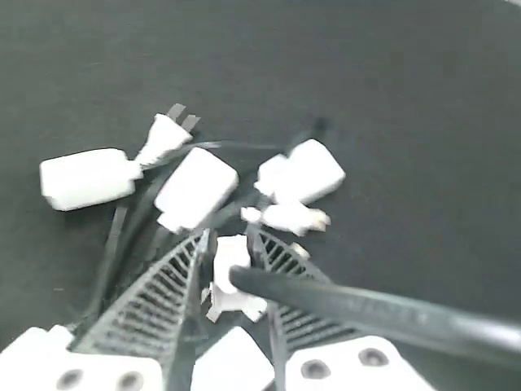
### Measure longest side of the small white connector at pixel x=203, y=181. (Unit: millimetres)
My estimate is 55mm.

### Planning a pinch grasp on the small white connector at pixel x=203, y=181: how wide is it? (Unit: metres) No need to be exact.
0.04m or so.

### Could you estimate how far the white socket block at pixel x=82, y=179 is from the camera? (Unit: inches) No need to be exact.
That's 9in.

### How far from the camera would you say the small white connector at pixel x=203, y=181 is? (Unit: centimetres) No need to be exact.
It's roughly 24cm from the lens.

